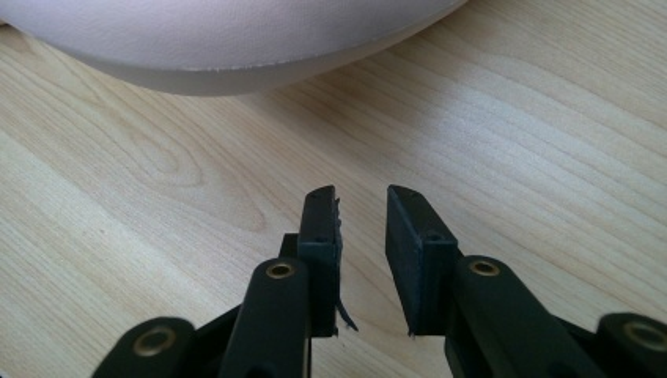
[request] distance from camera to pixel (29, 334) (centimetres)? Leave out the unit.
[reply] 15.2
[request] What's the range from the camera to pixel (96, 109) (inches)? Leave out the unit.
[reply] 6.6
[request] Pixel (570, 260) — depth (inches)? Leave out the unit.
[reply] 5.5
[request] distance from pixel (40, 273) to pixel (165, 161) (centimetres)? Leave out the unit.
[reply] 7.6
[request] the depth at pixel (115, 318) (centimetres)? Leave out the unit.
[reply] 15.0
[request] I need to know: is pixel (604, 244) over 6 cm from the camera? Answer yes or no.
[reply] yes
